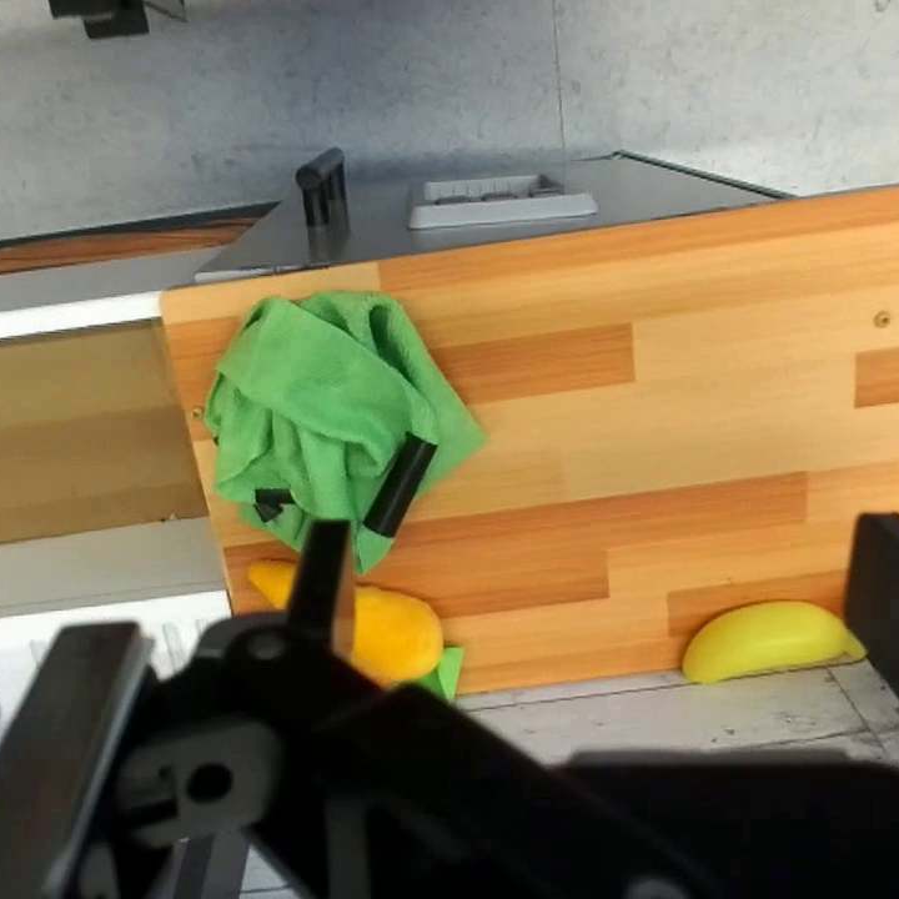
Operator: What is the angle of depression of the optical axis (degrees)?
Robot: 69
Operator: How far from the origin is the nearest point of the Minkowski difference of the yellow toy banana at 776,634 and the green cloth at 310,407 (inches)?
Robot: 6.2
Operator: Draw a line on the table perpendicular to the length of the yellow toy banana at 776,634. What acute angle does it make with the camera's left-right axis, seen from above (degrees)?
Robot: 77
